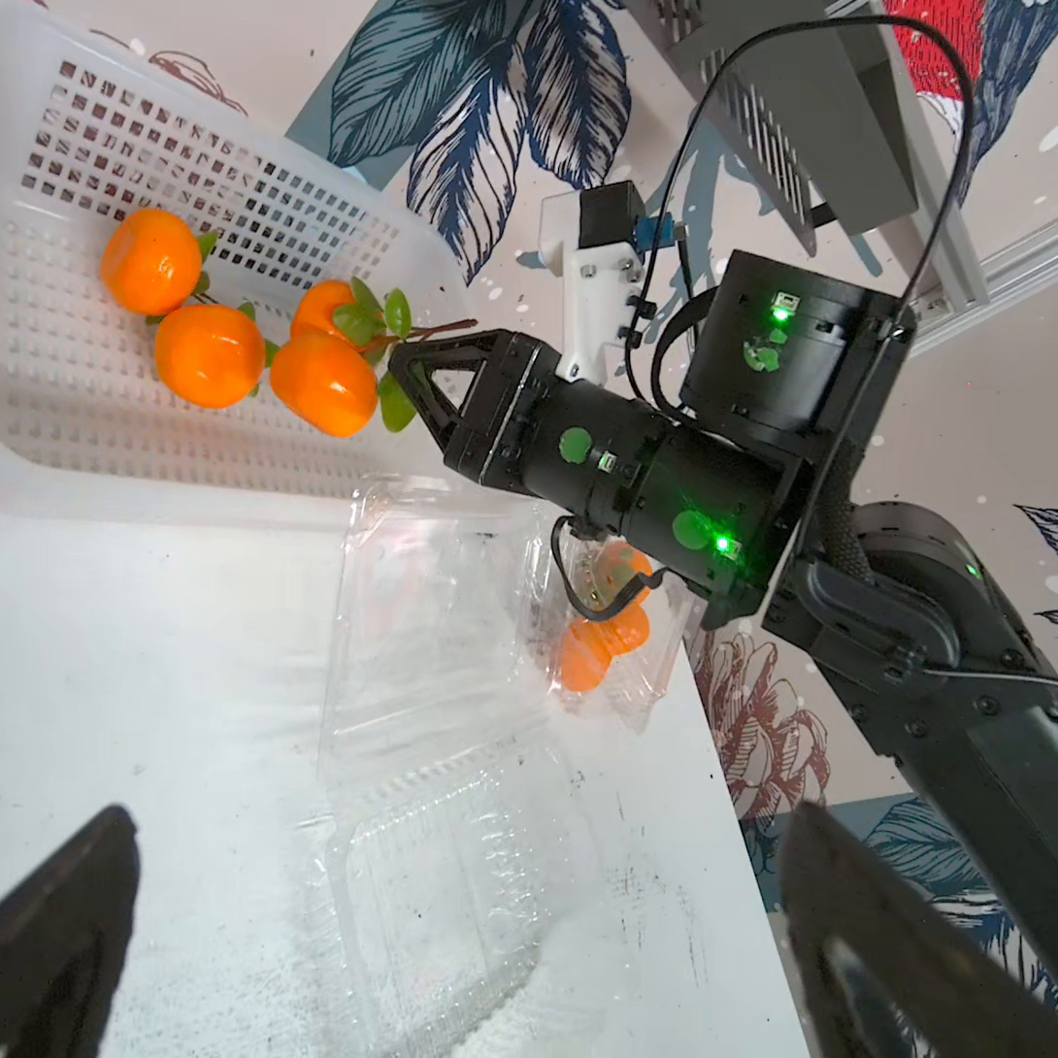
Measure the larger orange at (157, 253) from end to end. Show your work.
True span ≈ 5.9 cm
Edges: (129, 310), (176, 217)
Span in pixels = √((176 - 129)² + (310 - 217)²) = 104 px
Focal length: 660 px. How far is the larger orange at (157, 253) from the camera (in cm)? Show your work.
Depth = focal length × true span / span in pixels = 660 × 5.9 / 104 = 37.4 cm
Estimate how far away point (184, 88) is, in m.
0.394
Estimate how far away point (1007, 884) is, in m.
0.225
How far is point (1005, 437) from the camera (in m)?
0.660
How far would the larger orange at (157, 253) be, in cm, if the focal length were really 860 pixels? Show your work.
Depth = focal length × true span / span in pixels = 860 × 5.9 / 104 = 48.8 cm
